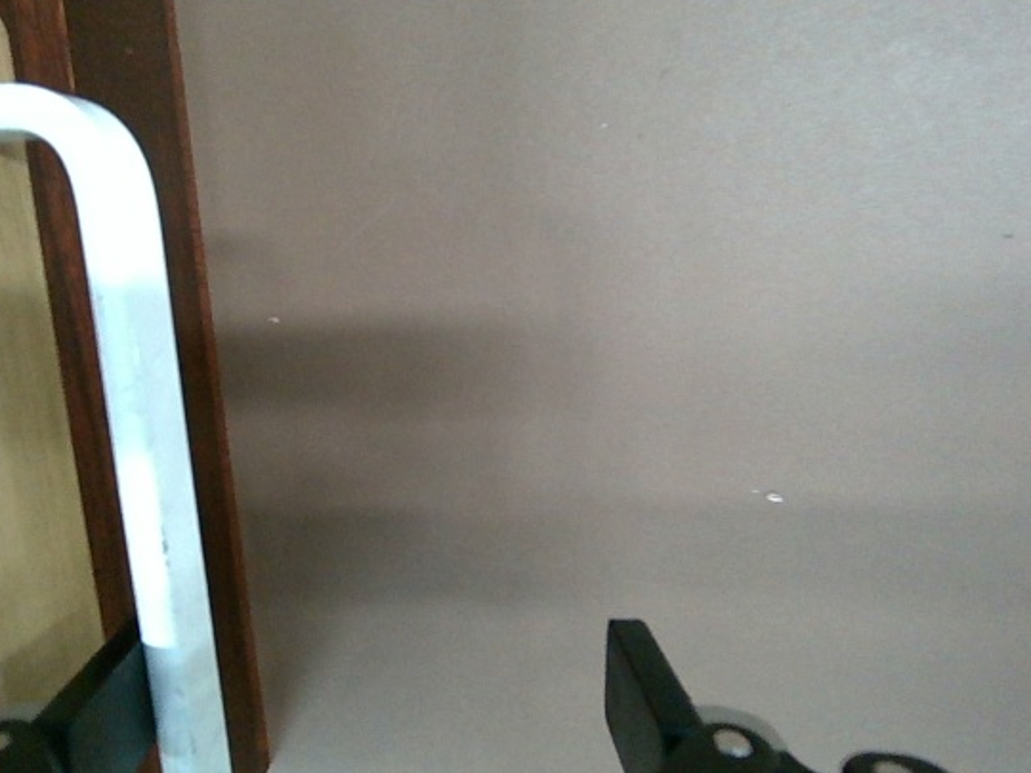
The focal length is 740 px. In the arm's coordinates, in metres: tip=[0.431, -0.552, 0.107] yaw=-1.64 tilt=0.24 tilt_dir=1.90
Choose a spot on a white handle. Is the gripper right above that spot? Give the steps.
White handle: pixel (100, 155)
Where the gripper would land: (478, 486)
Error right in the picture ≈ -0.036 m
Error up in the picture ≈ 0.106 m
Picture right, in the arm's axes = (cos(yaw), sin(yaw)) = (cos(-1.64), sin(-1.64)) = (-0.069, -0.998)
Picture up, in the arm's axes = (-sin(yaw), cos(yaw)) = (0.998, -0.069)
Move = error right · picture right + error up · picture up = -0.036 · (-0.069, -0.998) + 0.106 · (0.998, -0.069) = (0.108, 0.029) m
New position = tip + move = (0.431, -0.552) + (0.108, 0.029) = (0.539, -0.523) m
Distance to move = √(0.108² + 0.029²) = 0.112 m
Lined up (within 0.02 m)? 0.112 ≥ 0.02, so no
